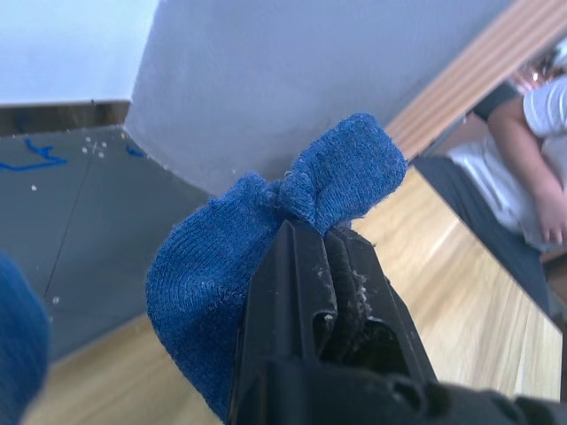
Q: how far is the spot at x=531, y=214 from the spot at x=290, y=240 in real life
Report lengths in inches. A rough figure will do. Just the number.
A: 40
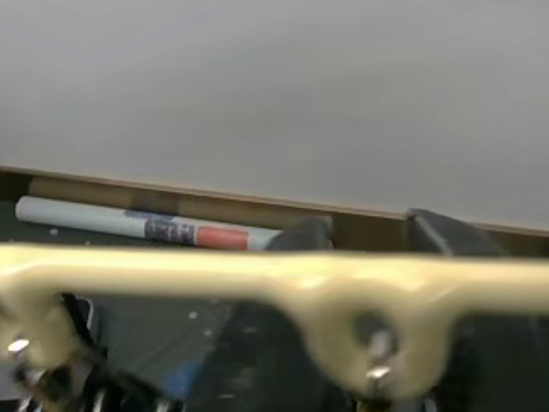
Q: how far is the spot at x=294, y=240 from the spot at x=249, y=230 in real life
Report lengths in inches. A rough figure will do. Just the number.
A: 42
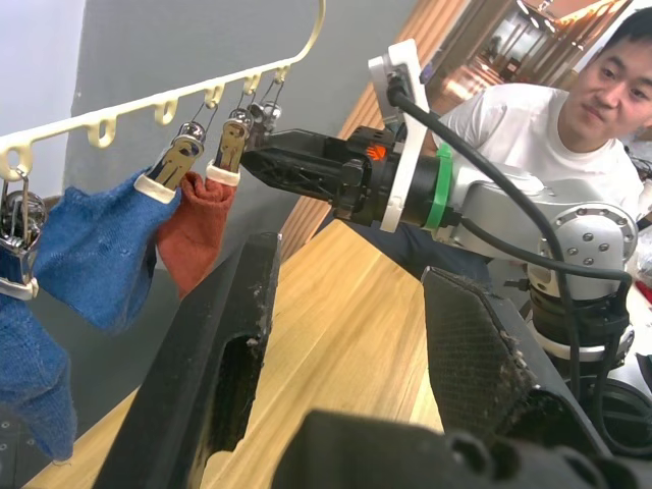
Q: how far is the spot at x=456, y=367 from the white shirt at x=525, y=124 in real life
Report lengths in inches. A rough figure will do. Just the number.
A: 39
